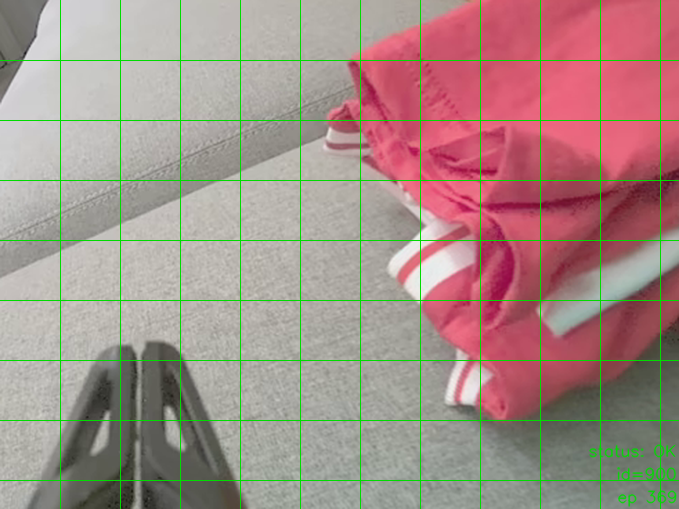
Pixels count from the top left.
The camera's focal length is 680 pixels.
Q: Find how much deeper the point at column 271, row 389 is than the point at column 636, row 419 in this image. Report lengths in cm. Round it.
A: The point at column 271, row 389 is 3 centimeters farther back.
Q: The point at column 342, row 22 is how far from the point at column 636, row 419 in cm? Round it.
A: approx 51 centimeters
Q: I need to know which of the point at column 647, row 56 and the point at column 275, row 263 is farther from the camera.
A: The point at column 275, row 263, I'd say.
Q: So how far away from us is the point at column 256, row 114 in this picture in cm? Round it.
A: The depth is 58 centimeters.
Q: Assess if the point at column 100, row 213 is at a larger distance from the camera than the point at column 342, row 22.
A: no
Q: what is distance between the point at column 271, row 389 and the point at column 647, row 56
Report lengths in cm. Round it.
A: Roughly 14 centimeters in a straight line.
